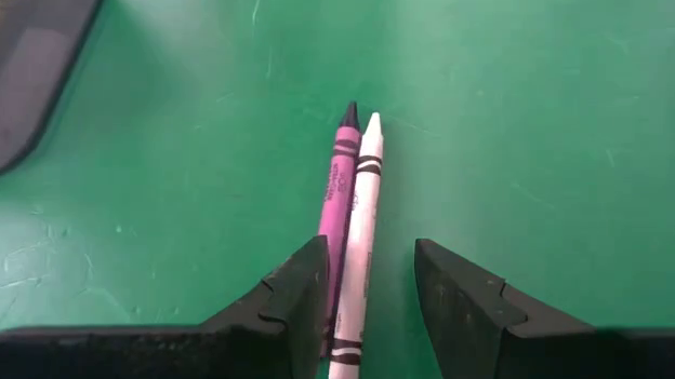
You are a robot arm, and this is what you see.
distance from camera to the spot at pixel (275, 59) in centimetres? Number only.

15.0

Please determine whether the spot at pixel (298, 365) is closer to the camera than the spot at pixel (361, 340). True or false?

True

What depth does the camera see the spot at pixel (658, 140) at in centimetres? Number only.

12.2

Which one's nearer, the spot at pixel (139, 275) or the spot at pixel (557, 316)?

spot at pixel (557, 316)

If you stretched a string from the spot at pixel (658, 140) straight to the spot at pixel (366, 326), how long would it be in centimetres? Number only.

12.2

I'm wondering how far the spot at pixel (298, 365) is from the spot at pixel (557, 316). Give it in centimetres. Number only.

4.7

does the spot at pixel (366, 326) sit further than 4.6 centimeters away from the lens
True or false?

True

